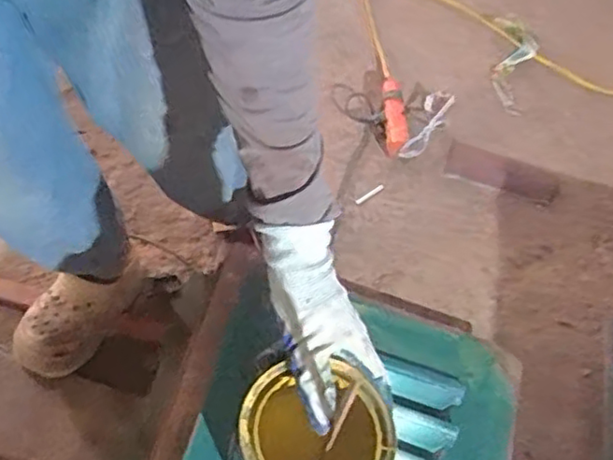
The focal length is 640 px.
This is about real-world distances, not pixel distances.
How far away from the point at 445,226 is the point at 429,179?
0.11 meters

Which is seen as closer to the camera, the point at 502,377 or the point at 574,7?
the point at 502,377

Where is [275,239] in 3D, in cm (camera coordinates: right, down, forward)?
(-2.3, 0.8, 46.7)

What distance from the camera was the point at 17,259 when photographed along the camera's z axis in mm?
1090

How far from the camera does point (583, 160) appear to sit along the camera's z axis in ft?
4.36

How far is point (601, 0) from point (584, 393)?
3.059ft

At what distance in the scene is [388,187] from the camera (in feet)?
4.10

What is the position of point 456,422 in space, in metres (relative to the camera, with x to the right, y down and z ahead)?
(0.139, 0.180, 0.606)

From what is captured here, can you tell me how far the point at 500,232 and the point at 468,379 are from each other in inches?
26.26

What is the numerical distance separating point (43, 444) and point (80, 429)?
59mm

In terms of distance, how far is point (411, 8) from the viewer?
1503mm

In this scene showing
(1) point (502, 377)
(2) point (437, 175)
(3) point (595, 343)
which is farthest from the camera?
(2) point (437, 175)

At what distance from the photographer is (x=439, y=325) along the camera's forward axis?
64.8 cm

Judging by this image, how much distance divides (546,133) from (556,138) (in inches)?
1.11

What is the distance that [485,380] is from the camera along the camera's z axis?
2.046ft

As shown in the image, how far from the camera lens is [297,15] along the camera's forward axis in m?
0.40

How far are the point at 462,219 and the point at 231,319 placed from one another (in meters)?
0.72

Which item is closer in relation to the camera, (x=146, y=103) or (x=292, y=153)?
(x=292, y=153)

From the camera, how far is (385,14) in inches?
58.87

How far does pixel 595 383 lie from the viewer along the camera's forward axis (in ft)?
3.58

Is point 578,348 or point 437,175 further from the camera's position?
point 437,175

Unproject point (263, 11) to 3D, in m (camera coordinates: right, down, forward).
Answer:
(-0.027, -0.131, 0.394)

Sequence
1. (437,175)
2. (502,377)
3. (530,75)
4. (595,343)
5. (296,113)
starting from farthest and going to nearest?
(530,75), (437,175), (595,343), (502,377), (296,113)
